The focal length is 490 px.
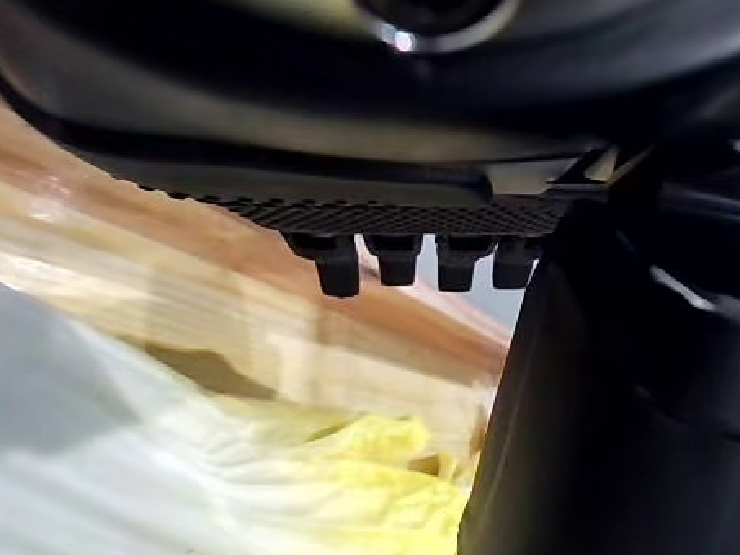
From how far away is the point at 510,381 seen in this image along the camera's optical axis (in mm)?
63

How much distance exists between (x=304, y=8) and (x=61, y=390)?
13.8 centimetres

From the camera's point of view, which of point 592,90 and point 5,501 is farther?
point 5,501

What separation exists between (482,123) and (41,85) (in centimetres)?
4.6

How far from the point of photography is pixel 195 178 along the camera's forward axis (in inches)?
2.69

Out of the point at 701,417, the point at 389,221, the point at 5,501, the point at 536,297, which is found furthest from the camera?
the point at 5,501

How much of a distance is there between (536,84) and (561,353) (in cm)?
2.8

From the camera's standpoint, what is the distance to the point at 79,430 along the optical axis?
0.477ft

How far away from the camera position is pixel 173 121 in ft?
0.19

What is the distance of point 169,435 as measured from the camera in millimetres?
163

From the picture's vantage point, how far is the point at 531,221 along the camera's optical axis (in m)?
0.07

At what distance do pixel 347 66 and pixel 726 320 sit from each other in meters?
0.04

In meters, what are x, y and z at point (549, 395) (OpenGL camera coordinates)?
(0.020, -0.013, -0.052)

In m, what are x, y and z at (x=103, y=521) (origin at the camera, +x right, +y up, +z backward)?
(-0.074, -0.069, -0.141)

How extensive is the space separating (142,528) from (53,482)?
1.07 inches

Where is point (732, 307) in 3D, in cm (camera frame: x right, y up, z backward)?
(3.2, -0.3, -3.9)

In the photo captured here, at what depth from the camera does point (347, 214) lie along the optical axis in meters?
0.08

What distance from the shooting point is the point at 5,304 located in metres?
0.14

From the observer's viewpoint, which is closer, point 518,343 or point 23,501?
point 518,343

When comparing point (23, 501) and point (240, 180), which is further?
point (23, 501)

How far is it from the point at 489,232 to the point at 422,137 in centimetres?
3.1

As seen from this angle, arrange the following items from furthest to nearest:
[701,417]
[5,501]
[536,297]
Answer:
[5,501], [536,297], [701,417]

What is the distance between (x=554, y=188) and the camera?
0.06 meters
